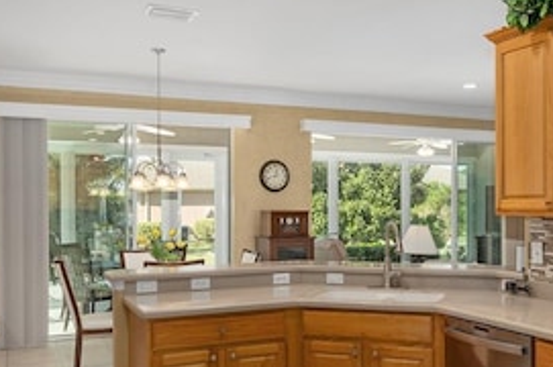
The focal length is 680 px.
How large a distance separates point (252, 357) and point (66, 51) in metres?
3.65

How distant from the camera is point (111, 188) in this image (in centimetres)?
749

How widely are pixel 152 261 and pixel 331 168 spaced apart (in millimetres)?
3263

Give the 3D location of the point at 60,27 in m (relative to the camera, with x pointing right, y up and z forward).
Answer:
(-1.58, 1.15, 5.28)

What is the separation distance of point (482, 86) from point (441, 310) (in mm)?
4873

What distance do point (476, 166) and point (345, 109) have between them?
231 cm

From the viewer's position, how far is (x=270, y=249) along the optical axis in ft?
24.6

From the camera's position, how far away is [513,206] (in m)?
3.33

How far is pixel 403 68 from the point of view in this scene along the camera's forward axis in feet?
21.9

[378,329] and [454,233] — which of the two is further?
[454,233]

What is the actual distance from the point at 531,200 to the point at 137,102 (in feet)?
16.5

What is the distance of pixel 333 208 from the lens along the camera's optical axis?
28.9 feet

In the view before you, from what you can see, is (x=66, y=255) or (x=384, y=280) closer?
(x=384, y=280)

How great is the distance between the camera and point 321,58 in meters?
6.24

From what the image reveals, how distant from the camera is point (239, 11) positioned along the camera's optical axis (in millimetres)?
4811

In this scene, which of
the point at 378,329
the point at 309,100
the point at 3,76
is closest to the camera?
the point at 378,329

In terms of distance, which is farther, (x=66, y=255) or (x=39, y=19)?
(x=66, y=255)

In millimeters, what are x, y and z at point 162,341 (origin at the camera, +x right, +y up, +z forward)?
(-549, -778, 3370)

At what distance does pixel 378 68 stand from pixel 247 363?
12.9ft

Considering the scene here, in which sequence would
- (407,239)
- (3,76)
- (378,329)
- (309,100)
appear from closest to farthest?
(378,329)
(407,239)
(3,76)
(309,100)

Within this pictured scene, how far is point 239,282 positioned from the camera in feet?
13.8

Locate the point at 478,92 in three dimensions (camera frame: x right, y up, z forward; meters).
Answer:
(2.43, 1.08, 8.02)

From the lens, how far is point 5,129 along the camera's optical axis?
687cm
